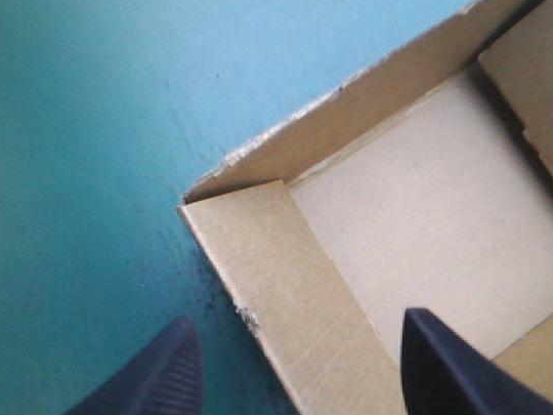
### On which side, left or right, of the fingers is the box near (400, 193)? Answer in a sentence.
Relative to the gripper, the box is on the right.

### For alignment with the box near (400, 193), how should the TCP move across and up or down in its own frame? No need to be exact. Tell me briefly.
Move 8 cm right and 4 cm down.

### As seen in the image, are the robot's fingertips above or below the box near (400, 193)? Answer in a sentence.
The robot's fingertips appear below the box near (400, 193) in the image.

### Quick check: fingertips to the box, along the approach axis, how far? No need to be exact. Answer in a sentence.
The forward distance from the fingertips along the approach axis to the box is 25 cm.

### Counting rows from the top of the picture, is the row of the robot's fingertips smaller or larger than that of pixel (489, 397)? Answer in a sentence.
The row number is smaller for the robot's fingertips.

